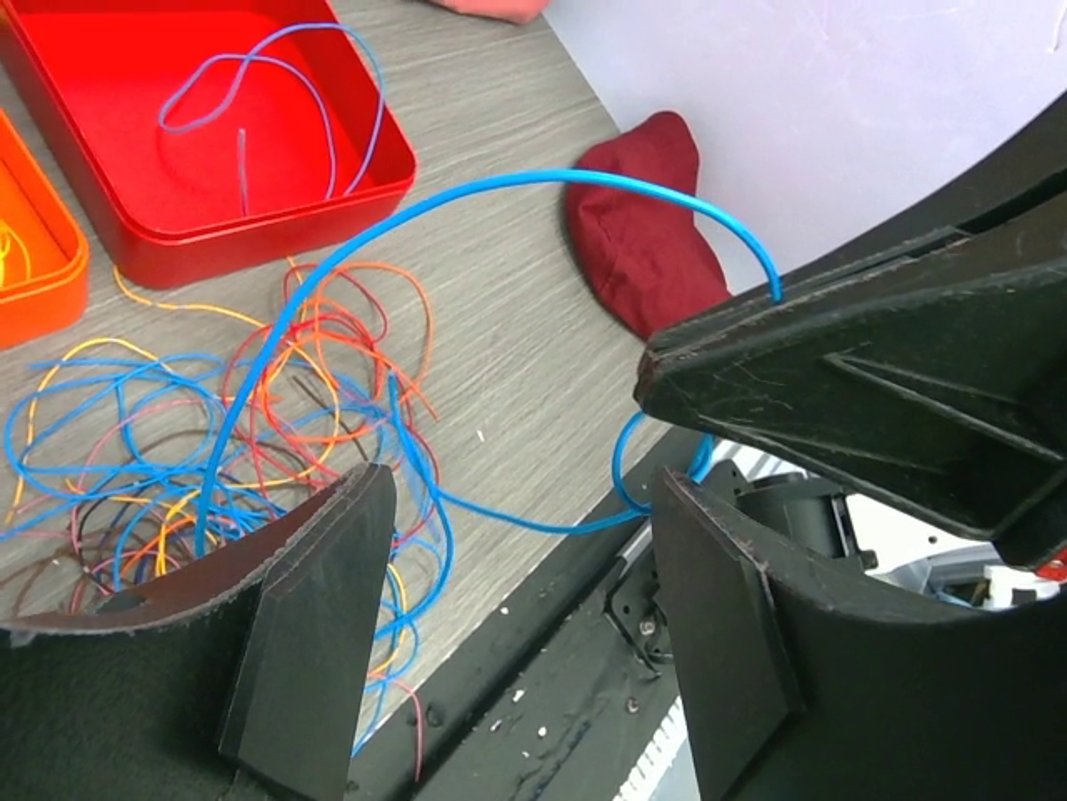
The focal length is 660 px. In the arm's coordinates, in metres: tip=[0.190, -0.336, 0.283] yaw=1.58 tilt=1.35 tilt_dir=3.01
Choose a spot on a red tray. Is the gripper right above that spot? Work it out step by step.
Red tray: at (100, 100)
Spot straight below the gripper: (263, 611)
Gap right in the picture ≈ -0.143 m
Gap up in the picture ≈ 0.280 m
Picture right, in the arm's axes = (cos(yaw), sin(yaw)) = (cos(1.58), sin(1.58)) = (-0.009, 1.000)
Picture up, in the arm's axes = (-sin(yaw), cos(yaw)) = (-1.000, -0.009)
Move = gap right × picture right + gap up × picture up = -0.143 × (-0.009, 1.000) + 0.280 × (-1.000, -0.009) = (-0.279, -0.146) m
Target = tip + move = (0.190, -0.336) + (-0.279, -0.146) = (-0.089, -0.482) m
Length of the move = √((-0.279)² + (-0.146)²) = 0.315 m
Lined up (within 0.02 m)? 0.315 ≥ 0.02, so no
